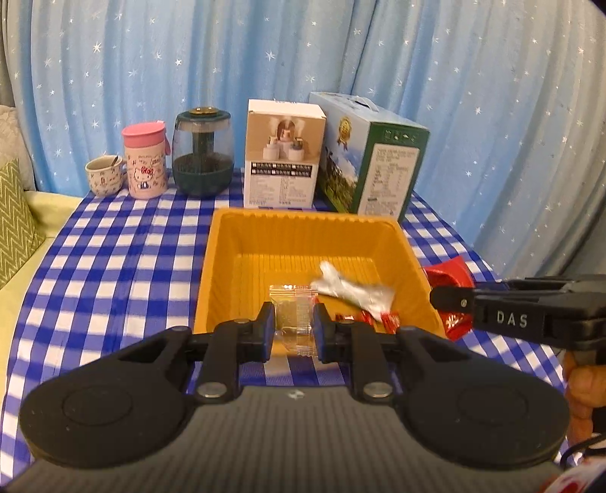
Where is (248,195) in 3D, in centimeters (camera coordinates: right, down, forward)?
(-8.6, -8.3, 51.2)

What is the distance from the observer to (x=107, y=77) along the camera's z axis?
61.0cm

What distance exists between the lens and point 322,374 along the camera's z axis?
28.4cm

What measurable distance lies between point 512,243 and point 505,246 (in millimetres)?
34

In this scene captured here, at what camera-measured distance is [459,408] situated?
47 mm

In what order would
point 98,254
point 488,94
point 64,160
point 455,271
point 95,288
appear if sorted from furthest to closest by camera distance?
point 64,160
point 488,94
point 98,254
point 95,288
point 455,271

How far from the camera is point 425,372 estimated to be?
0.208ft

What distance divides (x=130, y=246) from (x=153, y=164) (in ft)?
0.588

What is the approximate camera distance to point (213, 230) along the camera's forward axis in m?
0.343

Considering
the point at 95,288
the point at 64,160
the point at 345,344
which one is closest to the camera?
the point at 345,344

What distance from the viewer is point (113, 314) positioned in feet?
0.956

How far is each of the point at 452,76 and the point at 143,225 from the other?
82.9 centimetres

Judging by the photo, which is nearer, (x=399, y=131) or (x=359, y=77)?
(x=399, y=131)

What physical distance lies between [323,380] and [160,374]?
0.836ft

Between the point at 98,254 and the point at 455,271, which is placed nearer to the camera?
the point at 455,271

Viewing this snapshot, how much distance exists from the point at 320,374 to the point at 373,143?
1.077 ft

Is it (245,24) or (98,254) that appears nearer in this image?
(98,254)

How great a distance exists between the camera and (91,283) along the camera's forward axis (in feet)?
1.044

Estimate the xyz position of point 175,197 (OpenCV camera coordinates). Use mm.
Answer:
(-236, -84, 519)

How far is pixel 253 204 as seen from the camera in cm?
52.5

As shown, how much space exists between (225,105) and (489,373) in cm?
79.3

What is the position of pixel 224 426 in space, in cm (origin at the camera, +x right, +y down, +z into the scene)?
(-1.4, 3.8, 4.8)

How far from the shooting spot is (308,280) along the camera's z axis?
388 millimetres
